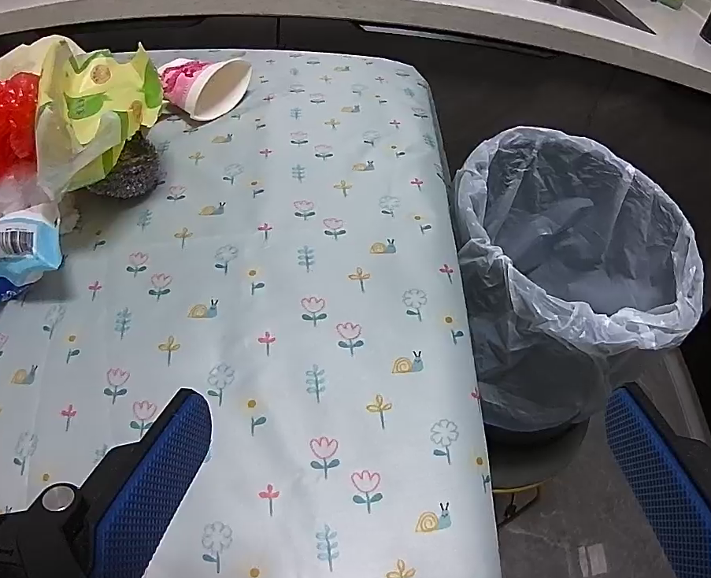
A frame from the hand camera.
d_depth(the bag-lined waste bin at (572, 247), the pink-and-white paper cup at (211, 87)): 11.9 centimetres.
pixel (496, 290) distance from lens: 36.9 centimetres.
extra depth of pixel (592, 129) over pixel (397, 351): 41.9 centimetres.
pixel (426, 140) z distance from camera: 45.2 centimetres.
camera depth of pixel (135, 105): 31.3 centimetres.
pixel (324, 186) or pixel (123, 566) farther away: Pixel (324, 186).
